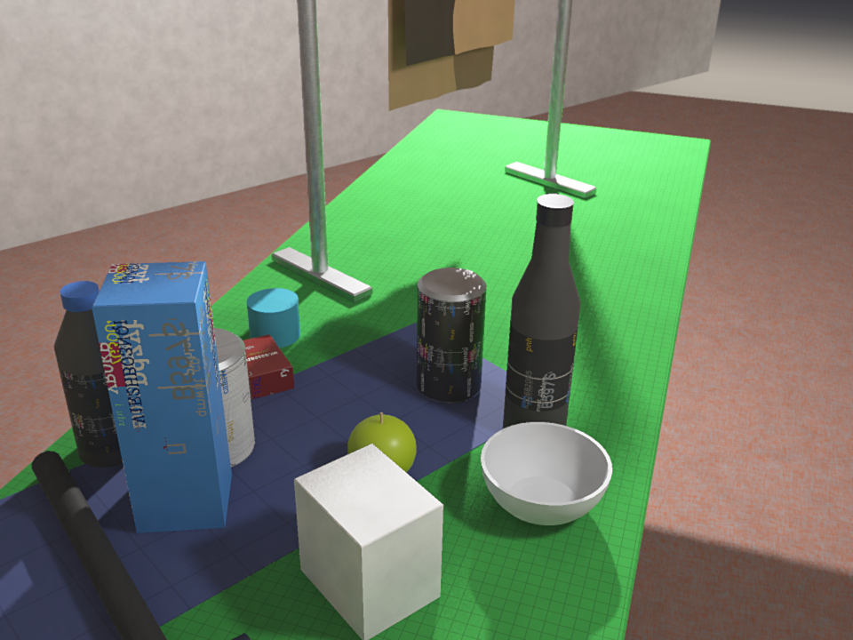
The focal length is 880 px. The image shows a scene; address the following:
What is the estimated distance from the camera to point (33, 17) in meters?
2.82

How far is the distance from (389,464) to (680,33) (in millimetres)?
4978

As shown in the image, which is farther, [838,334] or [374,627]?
[838,334]

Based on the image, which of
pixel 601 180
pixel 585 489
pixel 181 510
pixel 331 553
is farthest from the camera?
pixel 601 180

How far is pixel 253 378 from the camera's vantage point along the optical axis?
2.818 feet

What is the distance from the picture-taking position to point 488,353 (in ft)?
3.13

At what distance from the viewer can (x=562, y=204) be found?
0.72 meters

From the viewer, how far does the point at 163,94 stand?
3.20 m

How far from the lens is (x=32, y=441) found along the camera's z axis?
6.976 feet

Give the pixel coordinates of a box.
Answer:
(370,540)

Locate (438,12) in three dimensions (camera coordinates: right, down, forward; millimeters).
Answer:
(15, -374, 1068)

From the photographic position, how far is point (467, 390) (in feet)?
2.83

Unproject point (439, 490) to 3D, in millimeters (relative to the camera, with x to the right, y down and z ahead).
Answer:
(11, 147, 759)

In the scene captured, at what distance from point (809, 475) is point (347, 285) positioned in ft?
4.82

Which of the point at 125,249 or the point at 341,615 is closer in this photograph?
the point at 341,615

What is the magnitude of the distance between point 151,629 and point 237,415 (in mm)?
207

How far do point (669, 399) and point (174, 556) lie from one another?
1.84 metres

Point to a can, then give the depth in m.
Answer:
(450, 334), 0.825 m

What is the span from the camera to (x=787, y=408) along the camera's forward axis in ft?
7.53
